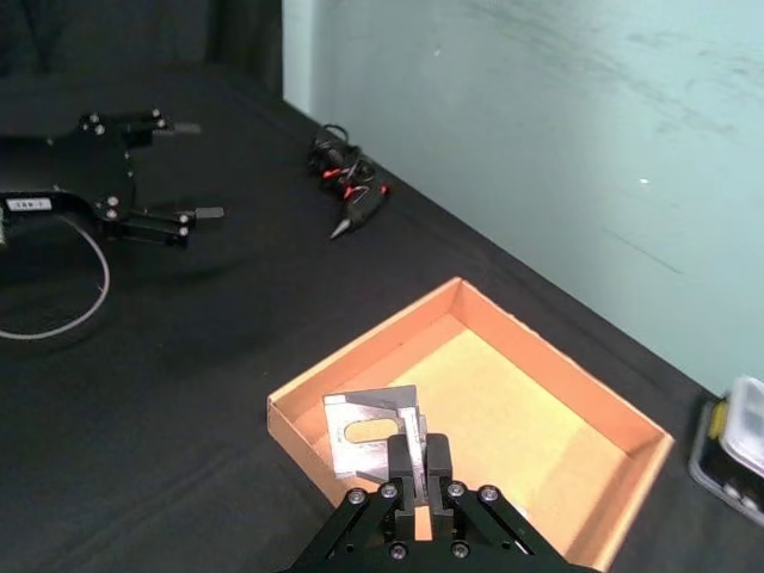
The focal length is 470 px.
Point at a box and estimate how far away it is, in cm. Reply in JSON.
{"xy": [534, 429], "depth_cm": 35.9}
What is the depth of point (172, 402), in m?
0.318
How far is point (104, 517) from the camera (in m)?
0.260
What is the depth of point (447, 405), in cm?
35.8
